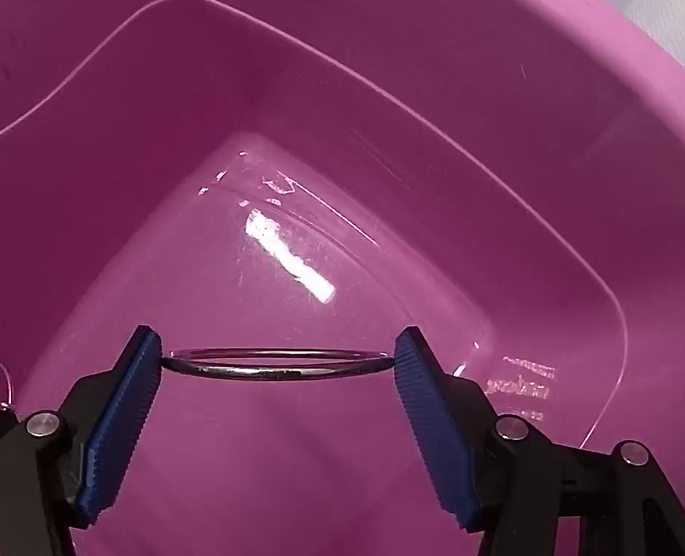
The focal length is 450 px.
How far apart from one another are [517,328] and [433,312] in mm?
50

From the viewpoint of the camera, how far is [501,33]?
74 mm

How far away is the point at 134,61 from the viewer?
0.151 metres

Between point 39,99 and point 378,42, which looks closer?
point 378,42

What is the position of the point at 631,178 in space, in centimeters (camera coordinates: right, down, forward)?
(6.3, -1.9, 8.0)

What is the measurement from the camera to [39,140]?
0.141m

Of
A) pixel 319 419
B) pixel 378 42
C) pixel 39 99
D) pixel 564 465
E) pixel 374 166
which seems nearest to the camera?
pixel 564 465

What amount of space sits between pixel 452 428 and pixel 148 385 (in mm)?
70

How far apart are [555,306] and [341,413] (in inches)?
5.07

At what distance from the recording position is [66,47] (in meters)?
0.121

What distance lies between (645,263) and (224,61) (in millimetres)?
175

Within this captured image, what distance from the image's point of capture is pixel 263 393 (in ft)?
0.778

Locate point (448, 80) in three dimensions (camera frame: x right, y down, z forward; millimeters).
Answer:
(27, -47, 100)

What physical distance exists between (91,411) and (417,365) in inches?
2.91

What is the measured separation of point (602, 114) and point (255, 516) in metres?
0.251

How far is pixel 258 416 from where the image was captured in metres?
0.236

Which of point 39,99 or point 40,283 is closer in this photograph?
point 39,99

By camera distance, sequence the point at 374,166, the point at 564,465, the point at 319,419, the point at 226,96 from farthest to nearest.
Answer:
the point at 319,419 > the point at 226,96 > the point at 374,166 > the point at 564,465

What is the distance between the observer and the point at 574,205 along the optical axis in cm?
10.4

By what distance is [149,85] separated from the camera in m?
0.168

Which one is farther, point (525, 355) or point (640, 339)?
point (525, 355)

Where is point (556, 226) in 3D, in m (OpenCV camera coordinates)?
(0.062, -0.013, 0.117)

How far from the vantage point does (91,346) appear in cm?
24.4
